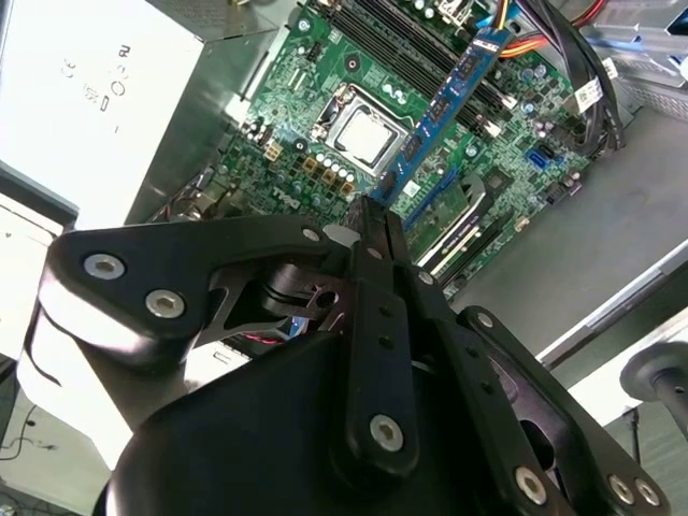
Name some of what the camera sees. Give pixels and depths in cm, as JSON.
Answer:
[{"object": "motherboard", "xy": [312, 90], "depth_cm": 32.6}, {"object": "CPU", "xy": [369, 135], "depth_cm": 33.3}]

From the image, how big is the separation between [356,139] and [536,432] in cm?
27.1

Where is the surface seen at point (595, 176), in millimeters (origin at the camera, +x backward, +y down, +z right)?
(-322, -59, 192)

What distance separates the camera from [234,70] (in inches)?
10.49

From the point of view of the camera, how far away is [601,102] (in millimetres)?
251

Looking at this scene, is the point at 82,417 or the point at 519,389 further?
the point at 519,389

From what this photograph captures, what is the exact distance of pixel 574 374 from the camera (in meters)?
0.237

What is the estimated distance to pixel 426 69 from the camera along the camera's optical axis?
1.009 ft

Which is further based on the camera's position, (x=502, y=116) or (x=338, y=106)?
(x=338, y=106)

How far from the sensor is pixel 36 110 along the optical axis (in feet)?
0.676

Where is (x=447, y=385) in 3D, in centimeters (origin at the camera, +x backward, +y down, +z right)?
(-8.9, 2.7, 2.2)

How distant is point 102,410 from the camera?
7.1 cm

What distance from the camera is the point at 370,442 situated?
0.063 meters

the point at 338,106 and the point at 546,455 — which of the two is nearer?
the point at 546,455

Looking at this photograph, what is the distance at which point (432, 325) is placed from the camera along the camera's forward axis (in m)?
0.105

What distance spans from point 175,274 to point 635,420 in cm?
57.6

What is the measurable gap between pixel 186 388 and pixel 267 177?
305 millimetres

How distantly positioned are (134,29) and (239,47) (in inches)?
2.76
